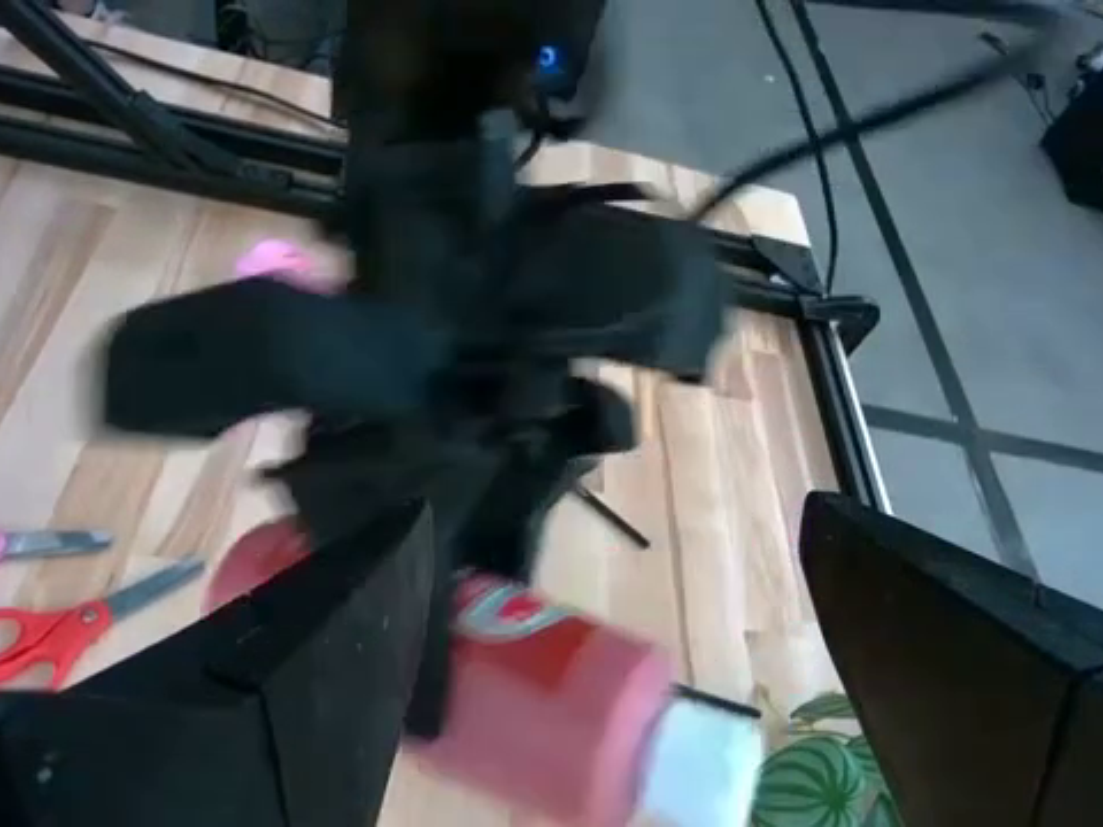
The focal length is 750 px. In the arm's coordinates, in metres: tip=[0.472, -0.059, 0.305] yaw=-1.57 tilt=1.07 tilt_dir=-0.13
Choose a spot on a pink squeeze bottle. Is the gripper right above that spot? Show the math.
Pink squeeze bottle: at (575, 736)
Going straight down, the gripper lands at: (516, 727)
Gap right in the image ≈ 0.013 m
Gap up in the image ≈ -0.003 m
Image right, in the arm's axes = (cos(yaw), sin(yaw)) = (cos(-1.57), sin(-1.57)) = (0.001, -1.000)
Image up, in the arm's axes = (-sin(yaw), cos(yaw)) = (1.000, 0.001)
Move = gap right × image right + gap up × image up = 0.013 × (0.001, -1.000) + (-0.003) × (1.000, 0.001) = (-0.003, -0.013) m
New position = tip + move = (0.472, -0.059) + (-0.003, -0.013) = (0.469, -0.072) m
Length of the move = √((-0.003)² + (-0.013)²) = 0.013 m
Lined up (within 0.02 m)? 0.013 < 0.02, so yes
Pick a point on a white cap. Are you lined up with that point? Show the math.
White cap: at (702, 761)
Going straight down, the gripper lands at: (516, 727)
Gap right in the image ≈ 0.042 m
Gap up in the image ≈ -0.008 m
Image right, in the arm's axes = (cos(yaw), sin(yaw)) = (cos(-1.57), sin(-1.57)) = (0.001, -1.000)
Image up, in the arm's axes = (-sin(yaw), cos(yaw)) = (1.000, 0.001)
Move = gap right × image right + gap up × image up = 0.042 × (0.001, -1.000) + (-0.008) × (1.000, 0.001) = (-0.008, -0.042) m
New position = tip + move = (0.472, -0.059) + (-0.008, -0.042) = (0.464, -0.101) m
Length of the move = √((-0.008)² + (-0.042)²) = 0.043 m
Lined up (within 0.02 m)? 0.043 ≥ 0.02, so no
